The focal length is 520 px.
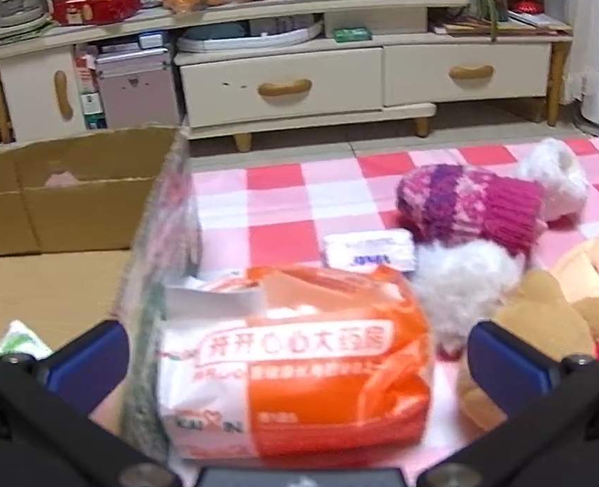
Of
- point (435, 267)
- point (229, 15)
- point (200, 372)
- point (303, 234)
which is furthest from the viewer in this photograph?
point (229, 15)

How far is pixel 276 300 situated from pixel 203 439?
6.9 cm

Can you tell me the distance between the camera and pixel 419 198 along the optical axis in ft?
1.11

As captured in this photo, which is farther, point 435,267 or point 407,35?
point 407,35

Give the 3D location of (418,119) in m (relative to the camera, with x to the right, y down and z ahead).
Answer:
(0.326, -0.338, 1.382)

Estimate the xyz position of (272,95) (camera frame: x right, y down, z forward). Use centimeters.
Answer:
(-6.7, -36.8, 126.8)

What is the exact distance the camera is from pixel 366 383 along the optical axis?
0.21 meters

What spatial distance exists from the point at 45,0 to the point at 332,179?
1195 mm

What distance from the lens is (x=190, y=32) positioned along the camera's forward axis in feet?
4.12

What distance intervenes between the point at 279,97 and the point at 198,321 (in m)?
1.13

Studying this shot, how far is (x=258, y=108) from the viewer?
1293 millimetres

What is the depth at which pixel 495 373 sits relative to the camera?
0.387ft

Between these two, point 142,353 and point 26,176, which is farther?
point 26,176

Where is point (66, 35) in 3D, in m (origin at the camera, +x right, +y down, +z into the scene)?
(-0.580, -0.507, 1.131)

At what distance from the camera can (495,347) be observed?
4.62 inches

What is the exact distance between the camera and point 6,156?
32.5 cm

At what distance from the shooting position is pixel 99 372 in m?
0.12

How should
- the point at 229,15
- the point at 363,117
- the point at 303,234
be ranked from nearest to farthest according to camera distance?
the point at 303,234, the point at 229,15, the point at 363,117

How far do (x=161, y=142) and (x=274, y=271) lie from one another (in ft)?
0.46

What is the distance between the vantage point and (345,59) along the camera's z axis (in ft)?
4.10

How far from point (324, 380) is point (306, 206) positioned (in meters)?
0.23

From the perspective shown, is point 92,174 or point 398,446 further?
point 92,174

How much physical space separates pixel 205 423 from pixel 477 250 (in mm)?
169
